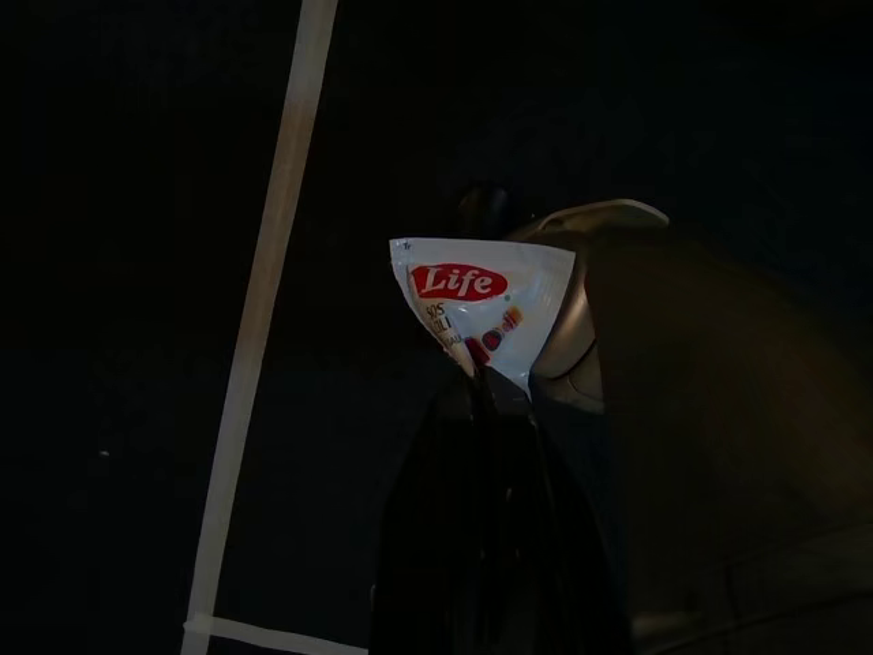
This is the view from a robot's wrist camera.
To grasp the white sachet, the gripper must open about thirty-five millimetres.
The camera is separated from the pale strip by six hundred forty-eight millimetres.
The 3D distance between the pale strip and the white sachet comes to five hundred seventy-eight millimetres.
